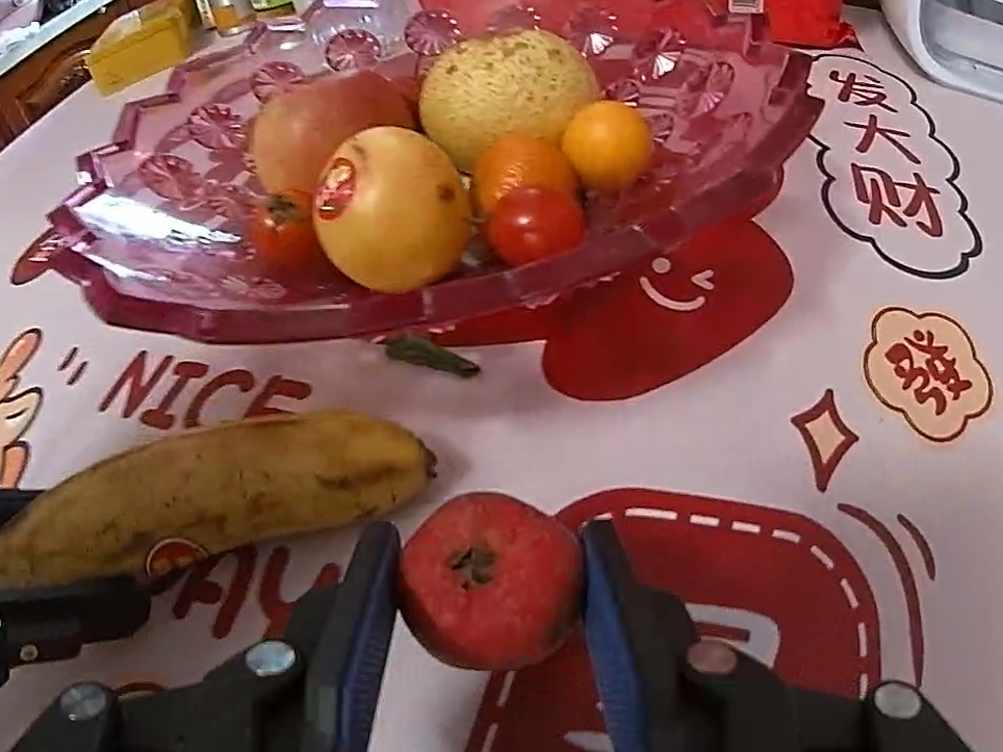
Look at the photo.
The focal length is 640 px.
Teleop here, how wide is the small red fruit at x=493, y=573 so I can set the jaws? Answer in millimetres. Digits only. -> 33
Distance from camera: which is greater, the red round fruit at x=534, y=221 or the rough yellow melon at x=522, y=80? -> rough yellow melon
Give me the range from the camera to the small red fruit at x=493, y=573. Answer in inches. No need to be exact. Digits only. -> 4
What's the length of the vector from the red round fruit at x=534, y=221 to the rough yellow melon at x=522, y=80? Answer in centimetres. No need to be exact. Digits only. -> 7
